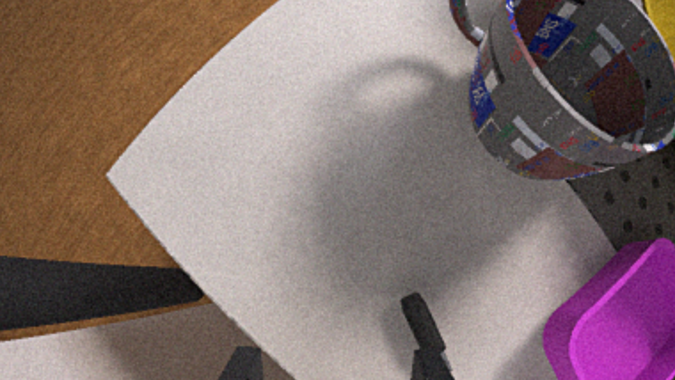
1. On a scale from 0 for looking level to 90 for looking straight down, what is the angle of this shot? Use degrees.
77
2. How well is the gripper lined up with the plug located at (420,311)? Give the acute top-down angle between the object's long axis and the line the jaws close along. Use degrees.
64
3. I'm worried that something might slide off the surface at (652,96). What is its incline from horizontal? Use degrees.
89
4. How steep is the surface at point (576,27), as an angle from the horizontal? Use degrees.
86
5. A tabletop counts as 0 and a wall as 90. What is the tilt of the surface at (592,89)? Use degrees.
79
